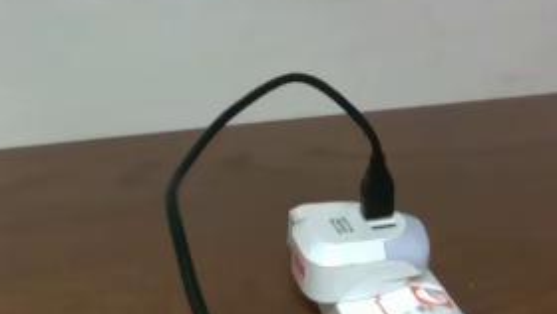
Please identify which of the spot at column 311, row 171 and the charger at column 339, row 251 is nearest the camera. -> The charger at column 339, row 251.
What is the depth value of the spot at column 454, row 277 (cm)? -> 41.1 cm.
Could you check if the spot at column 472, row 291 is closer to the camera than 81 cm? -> Yes.
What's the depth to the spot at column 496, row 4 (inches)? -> 25.1 in.
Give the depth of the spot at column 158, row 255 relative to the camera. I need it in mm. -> 423 mm.
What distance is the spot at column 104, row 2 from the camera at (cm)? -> 55.2 cm.
